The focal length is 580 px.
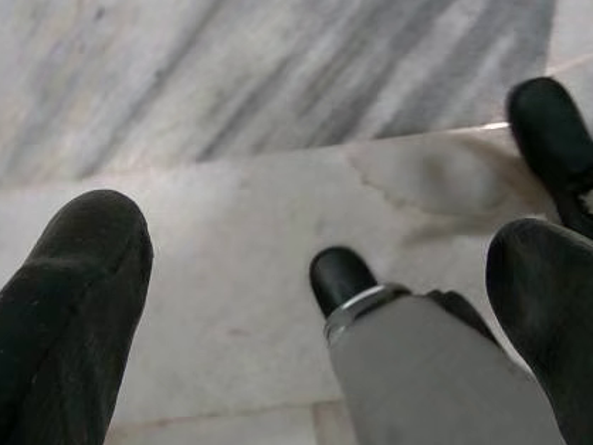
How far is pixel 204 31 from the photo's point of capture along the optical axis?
23.83 inches

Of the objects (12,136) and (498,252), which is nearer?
(498,252)

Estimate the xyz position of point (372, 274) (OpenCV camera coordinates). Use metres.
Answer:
(0.082, 0.056, 0.627)

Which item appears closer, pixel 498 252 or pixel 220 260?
pixel 498 252

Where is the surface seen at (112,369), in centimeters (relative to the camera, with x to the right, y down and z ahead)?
(-2.7, 2.1, 8.4)

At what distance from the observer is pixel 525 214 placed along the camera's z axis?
0.63 m

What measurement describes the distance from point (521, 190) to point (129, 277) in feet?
1.99

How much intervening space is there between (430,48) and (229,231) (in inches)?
11.46

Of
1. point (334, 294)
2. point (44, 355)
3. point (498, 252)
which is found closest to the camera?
point (44, 355)

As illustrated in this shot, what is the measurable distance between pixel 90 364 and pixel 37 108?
60.6 centimetres

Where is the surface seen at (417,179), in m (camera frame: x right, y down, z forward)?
(0.131, -0.047, 0.626)

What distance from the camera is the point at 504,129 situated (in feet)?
2.04

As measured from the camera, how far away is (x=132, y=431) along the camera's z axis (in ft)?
2.07

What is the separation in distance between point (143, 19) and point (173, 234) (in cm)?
23.0

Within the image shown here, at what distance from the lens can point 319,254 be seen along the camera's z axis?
2.065 feet

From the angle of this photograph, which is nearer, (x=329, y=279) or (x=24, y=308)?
(x=24, y=308)

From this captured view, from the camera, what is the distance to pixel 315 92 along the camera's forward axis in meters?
0.61

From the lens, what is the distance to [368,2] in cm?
60.6

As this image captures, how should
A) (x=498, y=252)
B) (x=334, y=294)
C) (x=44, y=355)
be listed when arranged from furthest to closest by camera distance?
(x=334, y=294), (x=498, y=252), (x=44, y=355)

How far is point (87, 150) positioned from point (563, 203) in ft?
1.67

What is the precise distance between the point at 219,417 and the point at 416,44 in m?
0.46

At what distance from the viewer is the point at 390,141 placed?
0.62m

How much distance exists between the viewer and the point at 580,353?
78mm
